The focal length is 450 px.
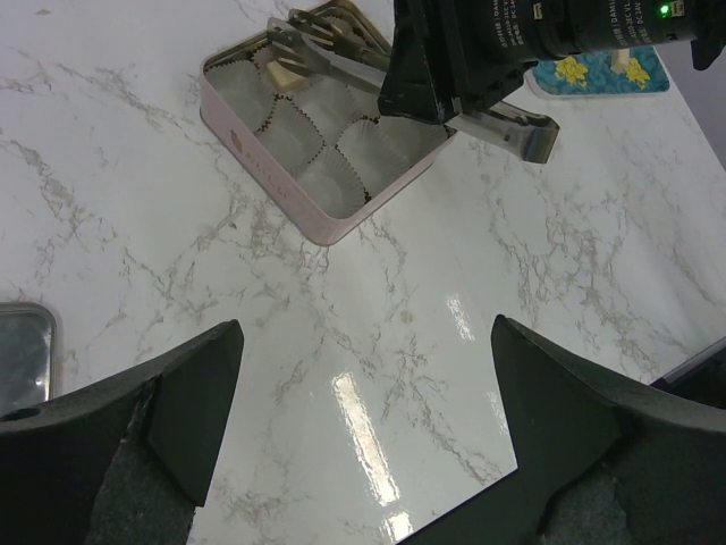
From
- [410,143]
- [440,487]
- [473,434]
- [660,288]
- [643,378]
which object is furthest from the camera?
[660,288]

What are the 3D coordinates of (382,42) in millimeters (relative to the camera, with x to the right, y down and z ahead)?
(13, -230, 442)

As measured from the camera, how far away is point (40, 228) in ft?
1.104

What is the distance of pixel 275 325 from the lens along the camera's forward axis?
1.229 ft

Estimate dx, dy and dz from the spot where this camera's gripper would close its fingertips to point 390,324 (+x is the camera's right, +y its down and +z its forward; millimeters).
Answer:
(21, 28, 261)

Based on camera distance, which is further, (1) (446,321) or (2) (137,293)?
(1) (446,321)

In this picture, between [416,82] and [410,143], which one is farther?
[410,143]

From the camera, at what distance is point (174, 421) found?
0.098m

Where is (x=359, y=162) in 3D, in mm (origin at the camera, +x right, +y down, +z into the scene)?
(-10, -109, 440)

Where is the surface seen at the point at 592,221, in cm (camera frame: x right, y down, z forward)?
(27.1, -6.2, 53.7)

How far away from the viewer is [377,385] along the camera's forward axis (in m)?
0.389

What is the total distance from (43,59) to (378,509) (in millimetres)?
471

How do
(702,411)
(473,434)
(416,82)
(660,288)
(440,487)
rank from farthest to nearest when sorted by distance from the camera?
(660,288), (473,434), (440,487), (416,82), (702,411)

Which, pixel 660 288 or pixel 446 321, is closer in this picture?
pixel 446 321

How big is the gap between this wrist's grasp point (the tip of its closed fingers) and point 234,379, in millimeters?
45

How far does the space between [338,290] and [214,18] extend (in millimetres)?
303

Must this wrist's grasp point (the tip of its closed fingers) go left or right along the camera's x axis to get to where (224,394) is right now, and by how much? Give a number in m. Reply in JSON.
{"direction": "left", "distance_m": 0.041}

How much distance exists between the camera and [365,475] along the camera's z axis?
1.194 feet

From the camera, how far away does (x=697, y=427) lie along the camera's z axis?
0.201ft

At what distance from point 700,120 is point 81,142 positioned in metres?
0.834

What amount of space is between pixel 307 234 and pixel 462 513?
10.93 inches

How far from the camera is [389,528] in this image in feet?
1.175

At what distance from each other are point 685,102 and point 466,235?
50.1 cm

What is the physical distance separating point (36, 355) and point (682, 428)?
0.374m

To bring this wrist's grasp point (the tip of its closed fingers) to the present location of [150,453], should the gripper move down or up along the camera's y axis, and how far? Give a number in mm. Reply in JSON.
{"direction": "down", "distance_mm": 17}

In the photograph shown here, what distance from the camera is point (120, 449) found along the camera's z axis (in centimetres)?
7.7

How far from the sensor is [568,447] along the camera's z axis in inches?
3.62
